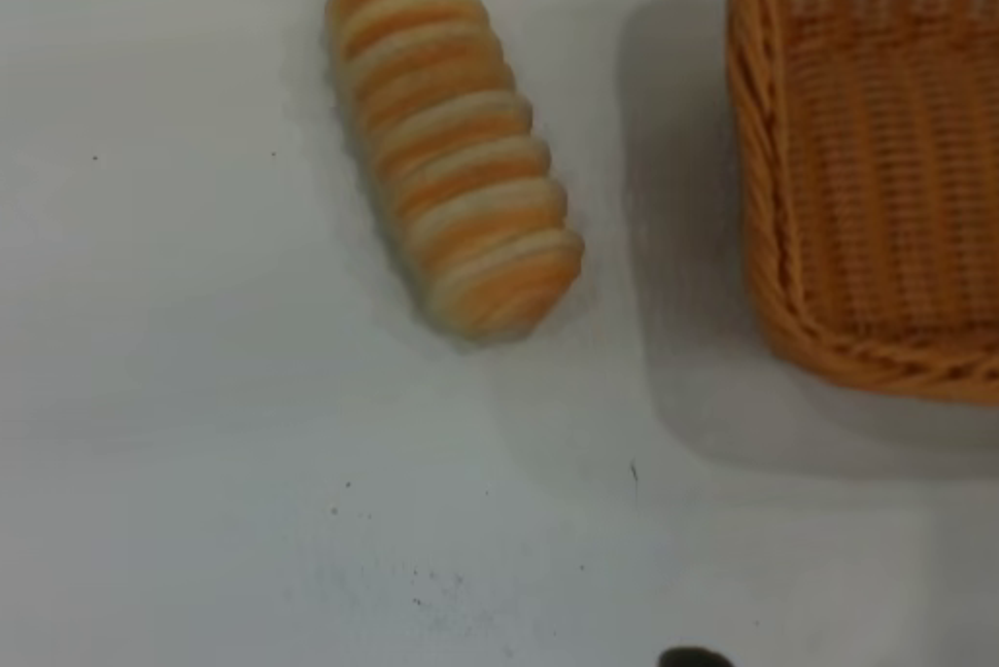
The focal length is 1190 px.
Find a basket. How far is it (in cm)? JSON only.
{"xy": [912, 113], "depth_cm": 46.4}
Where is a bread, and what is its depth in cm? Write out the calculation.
Pixel: (471, 201)
Opposite edges: (372, 180), (532, 119)
Size in the image = √((532 - 372)² + (180 - 119)²) = 171 px
Actual size ≈ 6.1 cm
Depth = focal length · actual size / size in the image = 1190 · 6.1 / 171 = 42.5 cm
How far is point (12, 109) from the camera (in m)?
0.433
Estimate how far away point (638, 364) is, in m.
0.441
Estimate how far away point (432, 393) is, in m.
0.425
